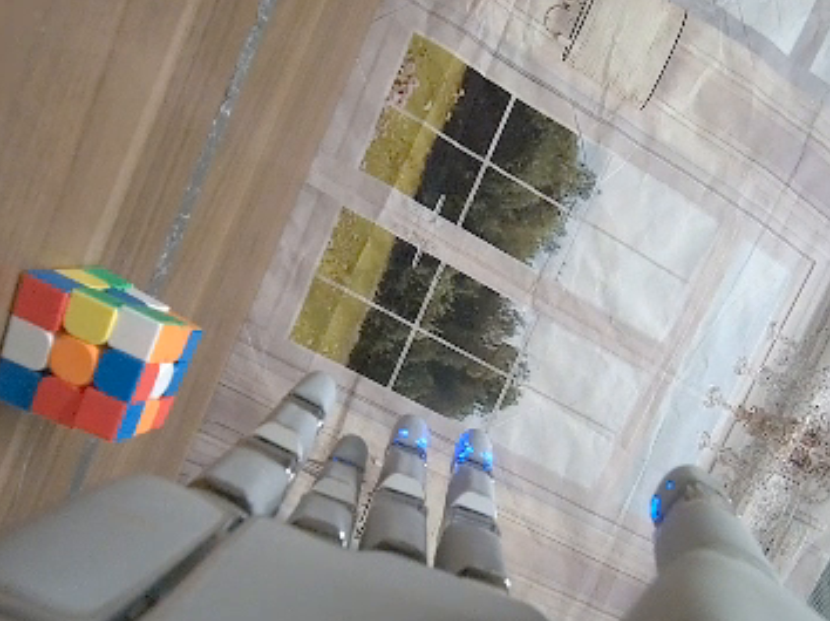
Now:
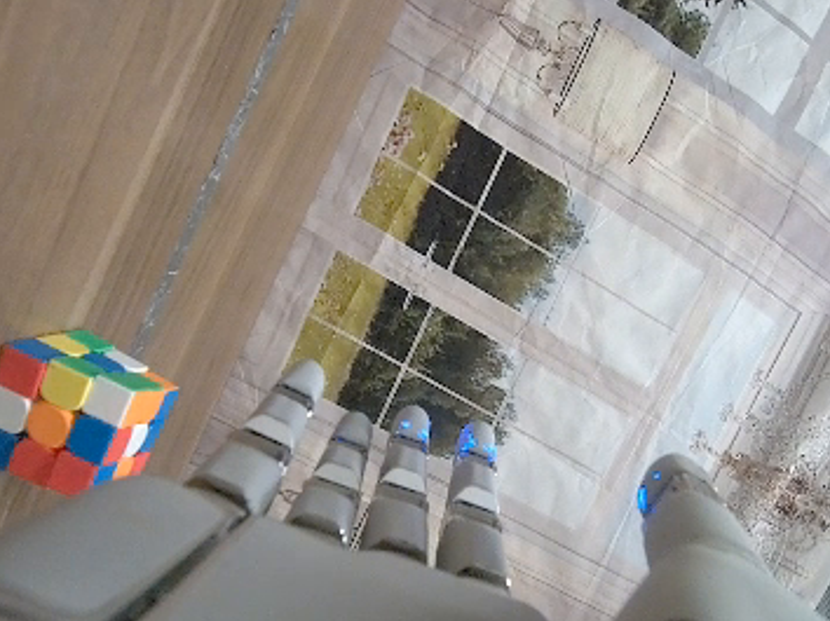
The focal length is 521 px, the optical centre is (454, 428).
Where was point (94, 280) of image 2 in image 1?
[110, 212]
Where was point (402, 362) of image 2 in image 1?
[412, 321]
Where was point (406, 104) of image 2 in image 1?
[410, 50]
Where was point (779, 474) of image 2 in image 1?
[794, 426]
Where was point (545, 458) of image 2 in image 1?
[558, 416]
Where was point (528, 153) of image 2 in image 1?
[538, 100]
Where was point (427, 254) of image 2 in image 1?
[436, 208]
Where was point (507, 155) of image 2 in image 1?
[516, 103]
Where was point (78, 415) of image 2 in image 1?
[104, 350]
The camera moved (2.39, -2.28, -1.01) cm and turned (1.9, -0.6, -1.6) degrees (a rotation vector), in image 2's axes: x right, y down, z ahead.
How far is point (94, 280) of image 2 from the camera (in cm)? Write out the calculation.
Same point in image 1: (110, 212)
Lens distortion: small, but non-square pixels can throw off triangulation
Estimated depth ≈ 27.3 cm
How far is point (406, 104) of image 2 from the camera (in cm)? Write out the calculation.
Same point in image 1: (410, 50)
Lens distortion: small, but non-square pixels can throw off triangulation
Estimated depth ≈ 59.8 cm
